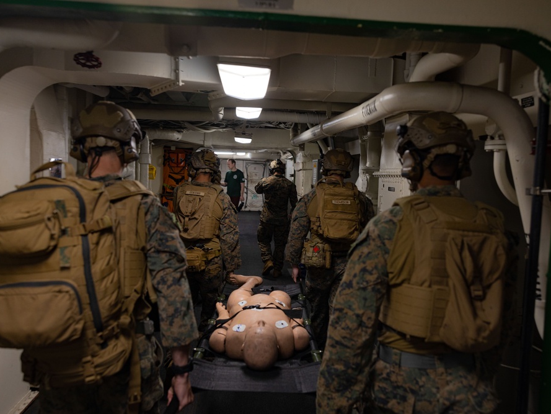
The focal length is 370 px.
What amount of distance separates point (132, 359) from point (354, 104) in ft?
15.4

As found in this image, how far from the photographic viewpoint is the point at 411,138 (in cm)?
169

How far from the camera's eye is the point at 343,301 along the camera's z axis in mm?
1577

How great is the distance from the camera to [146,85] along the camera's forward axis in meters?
3.39

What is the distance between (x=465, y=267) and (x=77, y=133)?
1842 mm

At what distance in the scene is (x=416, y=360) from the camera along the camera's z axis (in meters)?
1.57

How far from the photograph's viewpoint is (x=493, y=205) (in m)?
2.51

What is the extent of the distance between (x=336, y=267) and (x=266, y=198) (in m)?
3.06

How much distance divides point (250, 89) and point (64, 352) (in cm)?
273

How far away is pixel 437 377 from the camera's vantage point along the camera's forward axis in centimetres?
154

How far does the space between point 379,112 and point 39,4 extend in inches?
91.1

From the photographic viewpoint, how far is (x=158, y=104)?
6.65 meters

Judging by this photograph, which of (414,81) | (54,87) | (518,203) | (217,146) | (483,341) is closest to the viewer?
(483,341)

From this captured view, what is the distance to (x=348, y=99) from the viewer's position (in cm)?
448

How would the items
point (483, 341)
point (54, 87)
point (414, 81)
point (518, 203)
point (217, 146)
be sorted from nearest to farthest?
point (483, 341), point (518, 203), point (414, 81), point (54, 87), point (217, 146)

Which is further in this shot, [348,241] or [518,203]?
[348,241]

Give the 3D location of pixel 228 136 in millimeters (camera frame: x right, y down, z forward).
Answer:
(-1351, -2026, 10698)

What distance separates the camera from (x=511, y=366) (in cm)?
245

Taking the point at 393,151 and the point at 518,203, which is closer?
the point at 518,203

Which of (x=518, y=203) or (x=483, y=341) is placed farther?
(x=518, y=203)

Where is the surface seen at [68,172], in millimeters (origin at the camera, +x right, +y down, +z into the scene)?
(-913, -150, 1642)

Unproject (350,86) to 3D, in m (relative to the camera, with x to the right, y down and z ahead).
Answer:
(0.81, -1.29, 4.02)

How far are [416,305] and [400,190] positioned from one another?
206 cm
